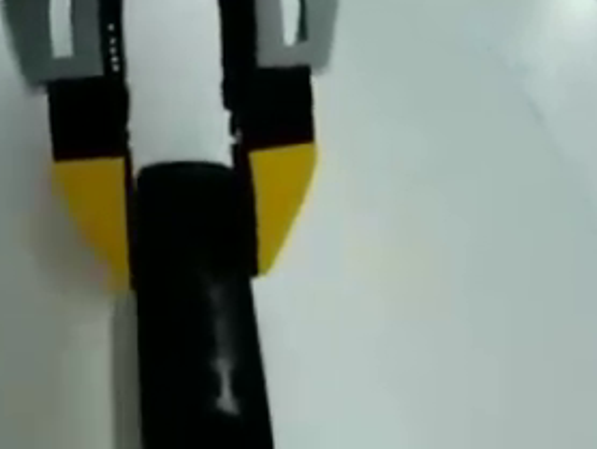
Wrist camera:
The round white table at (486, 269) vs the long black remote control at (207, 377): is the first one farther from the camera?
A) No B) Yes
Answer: B) Yes
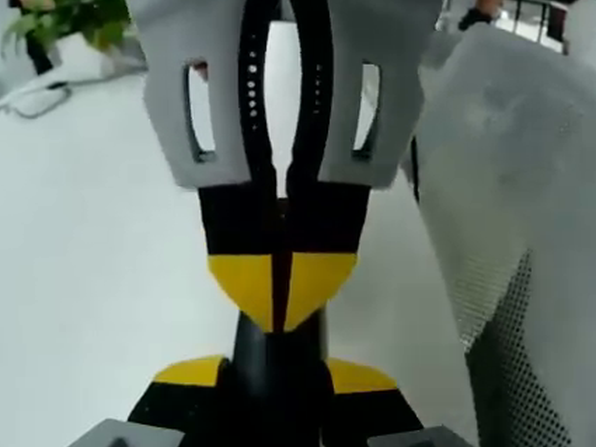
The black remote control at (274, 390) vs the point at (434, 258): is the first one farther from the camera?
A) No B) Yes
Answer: A) No
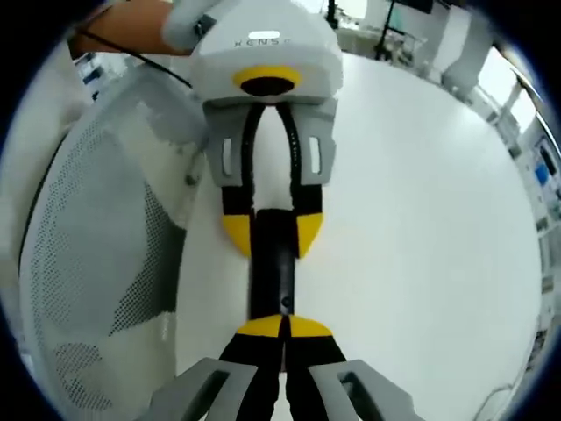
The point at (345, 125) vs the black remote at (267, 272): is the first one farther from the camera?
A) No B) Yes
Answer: B) Yes
